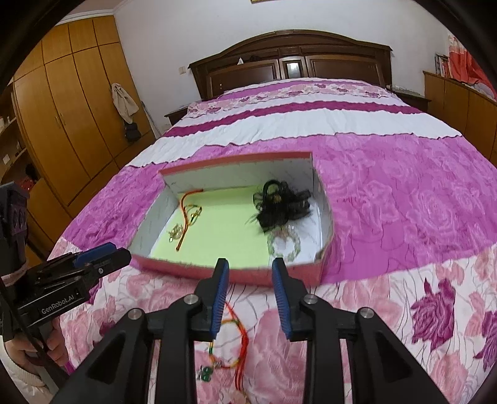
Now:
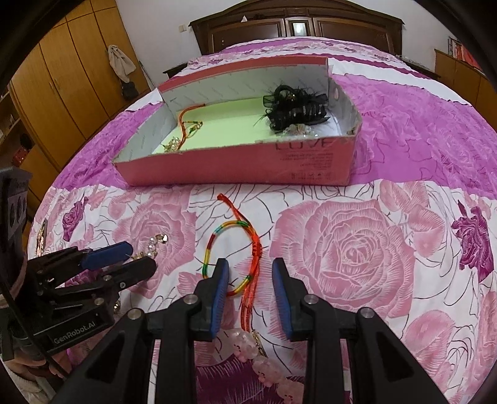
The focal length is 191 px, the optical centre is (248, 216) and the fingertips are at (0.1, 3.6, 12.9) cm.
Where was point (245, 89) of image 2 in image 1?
[238, 180]
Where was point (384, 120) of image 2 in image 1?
[362, 209]
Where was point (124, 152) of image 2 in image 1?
[135, 239]
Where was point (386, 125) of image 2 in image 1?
[363, 215]
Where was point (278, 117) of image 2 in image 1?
[265, 219]
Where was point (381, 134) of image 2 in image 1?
[356, 228]
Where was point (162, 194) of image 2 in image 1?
[173, 283]
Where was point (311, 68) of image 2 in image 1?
[297, 162]
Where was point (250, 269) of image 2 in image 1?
[240, 353]
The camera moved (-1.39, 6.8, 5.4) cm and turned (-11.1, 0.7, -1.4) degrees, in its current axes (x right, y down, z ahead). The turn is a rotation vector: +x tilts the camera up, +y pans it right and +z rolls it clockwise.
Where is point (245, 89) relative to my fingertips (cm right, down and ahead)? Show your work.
In image 1: (238, 180)
Lens distortion: too large to triangulate
Estimated depth ≈ 23.4 cm
Right of the camera ≈ -0.4 cm
Down from the camera ≈ -18.4 cm
Offset = (right, down, depth) - fingertips = (-0.4, -18.4, 23.4) - (0.1, 3.6, 12.9) = (-0.5, -22.0, 10.5) cm
If I closed now, would that point be between the fingertips? no
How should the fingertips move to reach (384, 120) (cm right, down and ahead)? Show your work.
In image 1: (362, 209)
Lens distortion: too large to triangulate
Estimated depth ≈ 17.2 cm
Right of the camera ≈ 17.0 cm
Down from the camera ≈ -12.0 cm
Offset = (right, down, depth) - fingertips = (17.0, -12.0, 17.2) - (0.1, 3.6, 12.9) = (16.9, -15.6, 4.3) cm
If I closed now, would that point be between the fingertips? no
